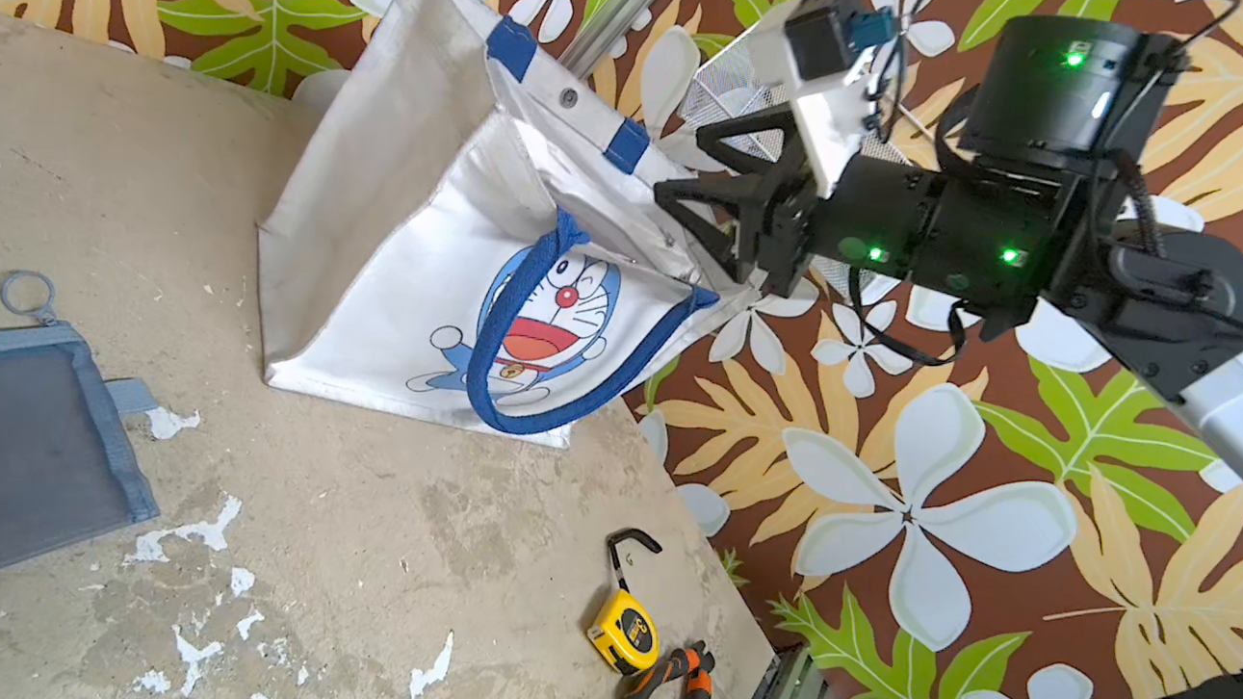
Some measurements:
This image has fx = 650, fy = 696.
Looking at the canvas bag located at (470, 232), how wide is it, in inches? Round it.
approximately 12 in

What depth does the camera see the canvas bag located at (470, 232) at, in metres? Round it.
approximately 0.40 m

